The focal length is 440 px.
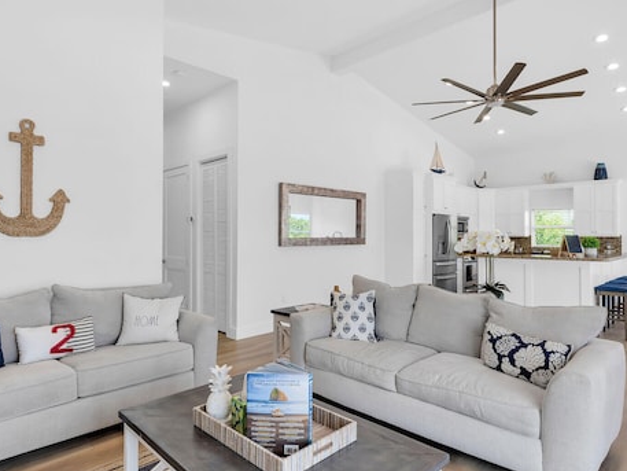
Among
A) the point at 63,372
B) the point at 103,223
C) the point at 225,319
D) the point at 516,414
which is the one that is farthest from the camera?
the point at 225,319

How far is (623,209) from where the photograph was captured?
23.9 feet

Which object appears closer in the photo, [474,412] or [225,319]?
[474,412]

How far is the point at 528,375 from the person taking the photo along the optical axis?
2.33m

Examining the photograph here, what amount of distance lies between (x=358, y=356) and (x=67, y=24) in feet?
10.6

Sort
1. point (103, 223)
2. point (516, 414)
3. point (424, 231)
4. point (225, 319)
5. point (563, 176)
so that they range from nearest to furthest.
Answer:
point (516, 414), point (103, 223), point (225, 319), point (424, 231), point (563, 176)

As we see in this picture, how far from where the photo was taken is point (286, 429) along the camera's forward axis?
5.23 ft

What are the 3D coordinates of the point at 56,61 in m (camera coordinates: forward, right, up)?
(3.29, -1.90, 1.30)

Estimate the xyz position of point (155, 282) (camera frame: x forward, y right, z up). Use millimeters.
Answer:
(3877, -1374, -405)

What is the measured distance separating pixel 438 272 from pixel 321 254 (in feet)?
6.96

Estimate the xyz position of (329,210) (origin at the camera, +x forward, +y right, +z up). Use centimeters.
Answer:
(586, 23, 33)

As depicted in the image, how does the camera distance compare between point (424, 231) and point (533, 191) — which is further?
point (533, 191)

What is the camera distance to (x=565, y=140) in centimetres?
776

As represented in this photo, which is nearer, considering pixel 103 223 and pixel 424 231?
pixel 103 223

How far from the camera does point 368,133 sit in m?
6.44

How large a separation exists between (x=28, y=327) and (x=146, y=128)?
181 cm

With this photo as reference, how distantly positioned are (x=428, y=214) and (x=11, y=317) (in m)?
5.46

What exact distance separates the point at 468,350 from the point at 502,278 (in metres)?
3.17

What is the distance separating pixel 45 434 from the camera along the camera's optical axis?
2450mm

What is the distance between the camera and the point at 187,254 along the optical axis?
591 cm

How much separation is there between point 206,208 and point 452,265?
3.99m

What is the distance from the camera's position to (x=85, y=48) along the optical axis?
11.2ft

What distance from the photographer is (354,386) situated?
110 inches
